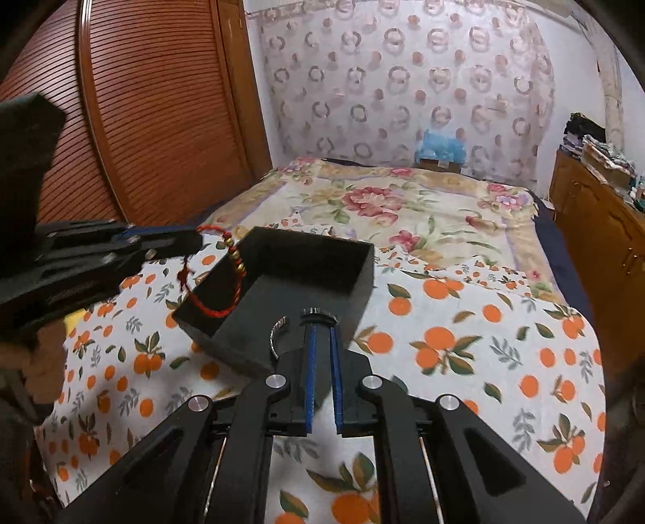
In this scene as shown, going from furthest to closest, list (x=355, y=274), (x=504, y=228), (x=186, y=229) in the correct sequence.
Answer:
(x=504, y=228)
(x=355, y=274)
(x=186, y=229)

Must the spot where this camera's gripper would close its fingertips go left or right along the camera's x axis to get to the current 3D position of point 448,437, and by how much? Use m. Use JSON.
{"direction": "right", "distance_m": 0.034}

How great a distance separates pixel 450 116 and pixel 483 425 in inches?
78.30

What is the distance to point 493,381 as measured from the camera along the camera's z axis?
150 millimetres

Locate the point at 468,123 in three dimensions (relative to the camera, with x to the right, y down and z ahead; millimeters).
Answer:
(1071, -1080, 1340)

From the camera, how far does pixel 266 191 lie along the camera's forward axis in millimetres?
1088

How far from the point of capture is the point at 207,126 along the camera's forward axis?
0.921m

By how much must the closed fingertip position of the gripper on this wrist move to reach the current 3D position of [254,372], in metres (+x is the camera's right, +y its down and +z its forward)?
(-0.048, 0.035, 0.032)

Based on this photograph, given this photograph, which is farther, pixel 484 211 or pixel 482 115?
pixel 482 115

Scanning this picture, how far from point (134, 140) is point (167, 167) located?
204mm

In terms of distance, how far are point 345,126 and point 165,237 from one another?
201.5 cm

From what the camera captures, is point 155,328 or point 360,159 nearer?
point 155,328

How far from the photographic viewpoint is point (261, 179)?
125.4cm

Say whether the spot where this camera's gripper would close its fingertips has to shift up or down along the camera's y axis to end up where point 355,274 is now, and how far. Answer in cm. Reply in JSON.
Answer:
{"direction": "up", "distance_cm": 3.4}

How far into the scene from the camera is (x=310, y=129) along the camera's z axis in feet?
6.171

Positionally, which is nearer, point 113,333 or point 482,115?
point 113,333

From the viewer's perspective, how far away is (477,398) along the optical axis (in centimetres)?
14.5

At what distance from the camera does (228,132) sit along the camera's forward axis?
1052 mm

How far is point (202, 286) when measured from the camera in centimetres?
20.0

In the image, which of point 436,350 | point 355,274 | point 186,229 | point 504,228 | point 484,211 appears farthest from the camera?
point 484,211

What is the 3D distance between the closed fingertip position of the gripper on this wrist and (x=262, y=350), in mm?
99

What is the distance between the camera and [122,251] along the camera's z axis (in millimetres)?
96

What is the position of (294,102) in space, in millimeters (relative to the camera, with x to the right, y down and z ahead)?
(-225, -1441, 1747)

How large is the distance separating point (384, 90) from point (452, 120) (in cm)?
54.8

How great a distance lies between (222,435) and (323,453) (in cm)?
11.2

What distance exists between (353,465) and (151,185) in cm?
103.5

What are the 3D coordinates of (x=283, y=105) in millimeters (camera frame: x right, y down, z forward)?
(-329, -1453, 1795)
